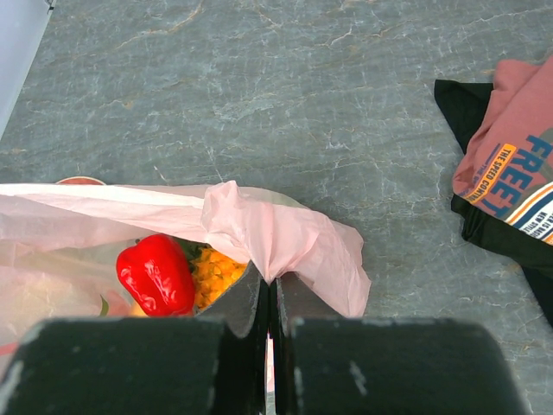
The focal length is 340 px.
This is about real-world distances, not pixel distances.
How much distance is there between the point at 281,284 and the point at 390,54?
1.639 ft

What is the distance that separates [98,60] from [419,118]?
0.579m

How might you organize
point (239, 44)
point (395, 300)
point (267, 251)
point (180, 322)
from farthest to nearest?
point (239, 44) → point (395, 300) → point (267, 251) → point (180, 322)

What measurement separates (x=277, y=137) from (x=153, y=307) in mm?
296

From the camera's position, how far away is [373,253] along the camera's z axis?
1.436 ft

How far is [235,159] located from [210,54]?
0.670 ft

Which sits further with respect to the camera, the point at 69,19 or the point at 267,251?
the point at 69,19

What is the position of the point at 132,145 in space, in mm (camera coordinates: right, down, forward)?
(-239, -105, 565)

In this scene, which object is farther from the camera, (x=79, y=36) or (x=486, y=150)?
(x=79, y=36)

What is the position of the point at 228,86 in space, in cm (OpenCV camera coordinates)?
(-7.6, -19.8, 55.0)

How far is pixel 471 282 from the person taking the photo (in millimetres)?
404

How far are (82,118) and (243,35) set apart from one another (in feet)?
1.061

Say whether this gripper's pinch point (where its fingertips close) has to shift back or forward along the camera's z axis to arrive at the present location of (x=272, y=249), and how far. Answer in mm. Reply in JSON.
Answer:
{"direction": "back", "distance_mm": 29}

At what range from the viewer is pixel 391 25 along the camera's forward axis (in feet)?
1.672

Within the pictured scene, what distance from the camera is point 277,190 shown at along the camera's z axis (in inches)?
19.22

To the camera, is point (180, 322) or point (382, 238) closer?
point (180, 322)

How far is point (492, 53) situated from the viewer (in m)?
0.465

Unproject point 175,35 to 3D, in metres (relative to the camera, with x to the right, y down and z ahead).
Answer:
(-0.178, -0.311, 0.602)

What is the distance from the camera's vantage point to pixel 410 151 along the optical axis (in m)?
0.458

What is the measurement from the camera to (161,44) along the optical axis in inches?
23.81

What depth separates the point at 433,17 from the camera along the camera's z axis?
0.498 metres

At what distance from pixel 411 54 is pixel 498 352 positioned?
547mm

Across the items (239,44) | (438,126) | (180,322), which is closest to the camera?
(180,322)

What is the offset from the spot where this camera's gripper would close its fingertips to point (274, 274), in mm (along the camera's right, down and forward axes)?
(2, 1, -37)

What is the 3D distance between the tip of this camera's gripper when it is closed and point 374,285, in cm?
31.7

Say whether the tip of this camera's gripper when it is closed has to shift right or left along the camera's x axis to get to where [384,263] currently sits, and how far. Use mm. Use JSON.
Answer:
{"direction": "right", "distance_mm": 143}

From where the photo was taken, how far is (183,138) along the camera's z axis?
0.546m
